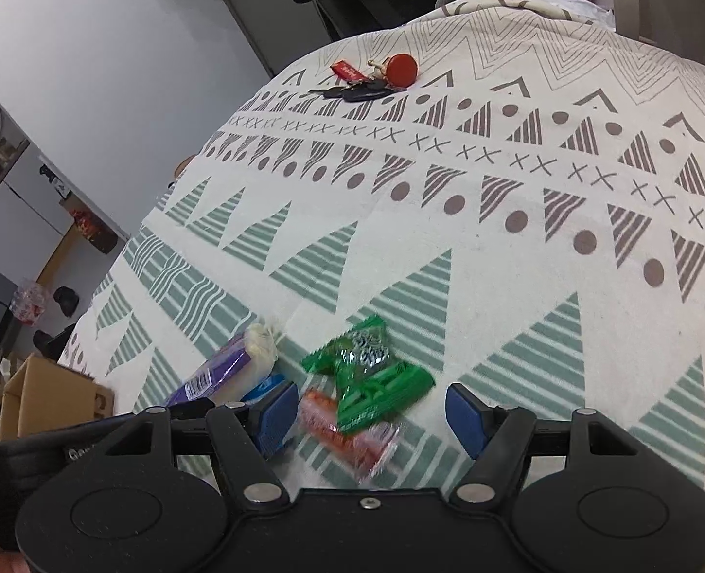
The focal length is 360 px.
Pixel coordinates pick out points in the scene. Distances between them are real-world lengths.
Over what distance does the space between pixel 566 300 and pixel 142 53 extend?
1.50m

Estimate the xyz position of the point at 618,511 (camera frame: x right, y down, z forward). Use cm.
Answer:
(4.4, 3.8, 4.0)

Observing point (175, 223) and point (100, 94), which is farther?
point (100, 94)

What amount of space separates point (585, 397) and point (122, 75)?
151.0 cm

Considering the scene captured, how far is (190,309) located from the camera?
0.31m

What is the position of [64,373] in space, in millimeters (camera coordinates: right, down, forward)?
(-260, 74, 243)

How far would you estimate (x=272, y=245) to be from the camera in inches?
11.74

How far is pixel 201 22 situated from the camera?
1082mm

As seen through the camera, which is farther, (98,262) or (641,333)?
(98,262)

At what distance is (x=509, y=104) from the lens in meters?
0.27

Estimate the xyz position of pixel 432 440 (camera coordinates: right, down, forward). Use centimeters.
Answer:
(3.9, 7.6, 16.5)

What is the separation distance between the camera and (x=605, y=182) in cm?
19.5

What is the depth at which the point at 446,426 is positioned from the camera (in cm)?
16.5

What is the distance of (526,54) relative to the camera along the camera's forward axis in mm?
304

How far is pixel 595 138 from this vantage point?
21.6cm

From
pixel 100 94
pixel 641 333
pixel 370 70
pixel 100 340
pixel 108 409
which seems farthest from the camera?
pixel 100 94

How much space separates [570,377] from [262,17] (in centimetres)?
156.0

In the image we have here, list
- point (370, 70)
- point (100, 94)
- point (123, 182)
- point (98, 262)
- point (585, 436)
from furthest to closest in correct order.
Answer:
1. point (98, 262)
2. point (123, 182)
3. point (100, 94)
4. point (370, 70)
5. point (585, 436)

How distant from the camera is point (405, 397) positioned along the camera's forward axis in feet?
0.57

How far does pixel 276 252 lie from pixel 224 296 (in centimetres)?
5.9

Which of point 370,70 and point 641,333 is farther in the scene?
point 370,70

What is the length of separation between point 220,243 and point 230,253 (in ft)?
0.09

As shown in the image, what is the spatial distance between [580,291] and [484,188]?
10.2cm
